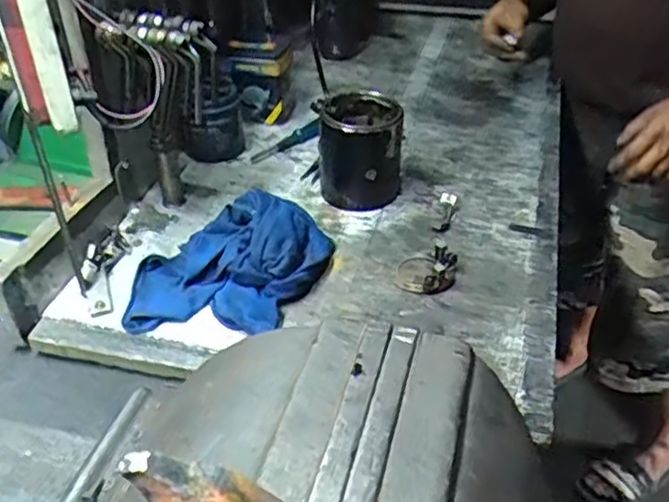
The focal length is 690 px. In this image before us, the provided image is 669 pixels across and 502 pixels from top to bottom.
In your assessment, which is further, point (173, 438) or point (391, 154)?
point (391, 154)

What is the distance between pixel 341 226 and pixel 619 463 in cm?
104.4

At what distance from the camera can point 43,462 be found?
0.499 metres

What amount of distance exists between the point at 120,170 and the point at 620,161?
0.759 metres

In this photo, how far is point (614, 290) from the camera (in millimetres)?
1290

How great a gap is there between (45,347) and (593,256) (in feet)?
3.826

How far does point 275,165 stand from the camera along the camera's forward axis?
3.473 feet

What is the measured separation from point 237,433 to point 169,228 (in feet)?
2.008

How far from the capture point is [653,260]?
4.078 feet

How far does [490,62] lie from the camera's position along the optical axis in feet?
3.892

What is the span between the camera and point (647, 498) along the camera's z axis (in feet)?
5.191

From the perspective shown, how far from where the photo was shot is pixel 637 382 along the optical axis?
53.62 inches

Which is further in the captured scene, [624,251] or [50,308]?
[624,251]

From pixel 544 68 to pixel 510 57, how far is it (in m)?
0.178

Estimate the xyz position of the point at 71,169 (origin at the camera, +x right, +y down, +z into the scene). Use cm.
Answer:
(-44.8, -13.8, 116.9)

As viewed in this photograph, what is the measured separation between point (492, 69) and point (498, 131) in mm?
131

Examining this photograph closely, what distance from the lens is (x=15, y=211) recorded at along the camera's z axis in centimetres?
110.5

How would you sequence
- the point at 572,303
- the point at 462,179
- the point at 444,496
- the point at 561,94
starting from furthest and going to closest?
1. the point at 572,303
2. the point at 561,94
3. the point at 462,179
4. the point at 444,496

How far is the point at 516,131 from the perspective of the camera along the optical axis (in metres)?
1.138

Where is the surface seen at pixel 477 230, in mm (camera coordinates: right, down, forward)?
(195, -28, 936)

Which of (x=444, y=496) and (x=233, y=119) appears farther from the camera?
(x=233, y=119)

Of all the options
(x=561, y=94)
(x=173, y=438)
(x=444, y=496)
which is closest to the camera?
(x=444, y=496)

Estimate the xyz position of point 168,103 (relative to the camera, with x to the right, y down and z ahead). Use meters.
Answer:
(-0.210, -0.187, 0.871)
